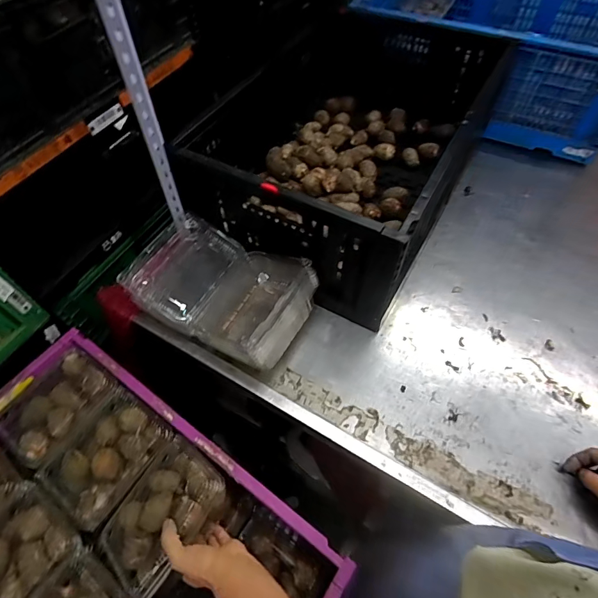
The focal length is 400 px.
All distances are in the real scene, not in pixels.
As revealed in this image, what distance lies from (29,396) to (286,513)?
18.09 inches

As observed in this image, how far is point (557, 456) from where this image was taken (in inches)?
21.60

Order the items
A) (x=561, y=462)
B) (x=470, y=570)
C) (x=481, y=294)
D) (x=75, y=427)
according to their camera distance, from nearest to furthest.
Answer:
1. (x=470, y=570)
2. (x=561, y=462)
3. (x=75, y=427)
4. (x=481, y=294)

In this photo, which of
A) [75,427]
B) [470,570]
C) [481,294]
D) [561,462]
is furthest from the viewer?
[481,294]

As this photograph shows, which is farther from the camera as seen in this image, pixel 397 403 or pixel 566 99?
pixel 566 99

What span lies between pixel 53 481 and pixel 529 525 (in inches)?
25.35

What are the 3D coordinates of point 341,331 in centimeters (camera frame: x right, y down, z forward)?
(7.0, 5.4, 66.1)

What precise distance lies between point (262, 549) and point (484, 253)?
24.62 inches

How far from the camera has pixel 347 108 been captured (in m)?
0.98

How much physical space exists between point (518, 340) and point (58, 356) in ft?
2.52

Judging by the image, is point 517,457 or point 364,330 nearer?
point 517,457

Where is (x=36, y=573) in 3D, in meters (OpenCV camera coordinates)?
(-0.341, 0.356, 0.504)

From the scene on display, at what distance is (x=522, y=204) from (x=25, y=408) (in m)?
0.98

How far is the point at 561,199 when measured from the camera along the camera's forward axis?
2.660 feet

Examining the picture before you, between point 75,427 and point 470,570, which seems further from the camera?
point 75,427

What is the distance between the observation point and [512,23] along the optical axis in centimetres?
103.8

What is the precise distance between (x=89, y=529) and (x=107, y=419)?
0.15 metres

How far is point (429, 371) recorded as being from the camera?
0.62 m

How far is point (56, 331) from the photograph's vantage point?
2.514 feet

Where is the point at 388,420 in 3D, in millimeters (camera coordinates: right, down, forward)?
(129, 177, 579)

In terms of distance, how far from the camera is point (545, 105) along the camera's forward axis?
0.83 m

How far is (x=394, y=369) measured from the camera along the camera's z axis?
625 mm

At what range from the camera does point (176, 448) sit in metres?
0.56
